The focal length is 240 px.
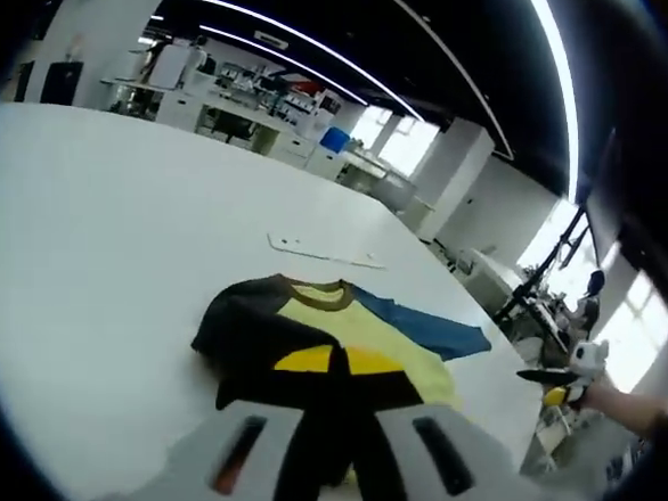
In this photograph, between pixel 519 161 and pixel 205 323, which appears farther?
pixel 519 161

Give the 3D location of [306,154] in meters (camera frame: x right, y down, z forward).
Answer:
(-0.284, -0.972, 2.284)

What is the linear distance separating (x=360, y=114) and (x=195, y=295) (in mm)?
7249

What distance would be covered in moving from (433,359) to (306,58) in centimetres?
709.9

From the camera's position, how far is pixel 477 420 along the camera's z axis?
27.1 centimetres

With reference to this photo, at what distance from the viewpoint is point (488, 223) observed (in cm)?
442.6

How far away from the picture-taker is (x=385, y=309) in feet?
1.382

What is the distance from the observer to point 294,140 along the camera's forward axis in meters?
2.156

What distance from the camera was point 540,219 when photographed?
352.5 cm

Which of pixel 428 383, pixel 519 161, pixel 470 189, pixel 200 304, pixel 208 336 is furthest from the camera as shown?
pixel 470 189

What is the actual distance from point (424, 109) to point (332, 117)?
12.999 ft

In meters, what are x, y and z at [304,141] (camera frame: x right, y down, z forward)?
(-0.291, -1.080, 2.206)

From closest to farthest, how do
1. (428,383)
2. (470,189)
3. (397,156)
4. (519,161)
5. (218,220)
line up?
(428,383) < (218,220) < (519,161) < (470,189) < (397,156)

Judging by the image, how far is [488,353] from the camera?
484 mm

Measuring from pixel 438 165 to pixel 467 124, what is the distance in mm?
1131

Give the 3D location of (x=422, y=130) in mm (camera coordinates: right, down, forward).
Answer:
(2282, -3098, 5352)

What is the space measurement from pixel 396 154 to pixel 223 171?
6043mm

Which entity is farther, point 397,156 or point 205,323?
point 397,156

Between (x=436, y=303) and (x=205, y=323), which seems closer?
(x=205, y=323)

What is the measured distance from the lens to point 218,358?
0.607ft

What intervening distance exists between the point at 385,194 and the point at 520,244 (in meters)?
3.400

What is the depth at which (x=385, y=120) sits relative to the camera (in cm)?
610.8

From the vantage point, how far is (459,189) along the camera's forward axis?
422.9 centimetres
